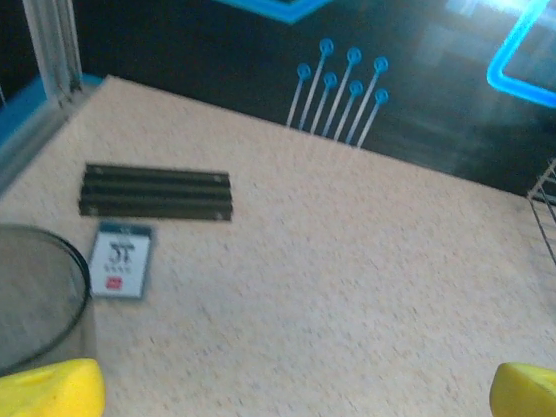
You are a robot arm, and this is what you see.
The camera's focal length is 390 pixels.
How far off is the small card from whoever took this picture?
(A) 72.4 centimeters
(B) 8.2 centimeters
(C) 35.1 centimeters
(D) 17.0 centimeters
Answer:
C
What's the horizontal offset of the small card from the tool tip in this view?
(A) 15.9 centimeters to the right
(B) 15.9 centimeters to the left
Answer:
B
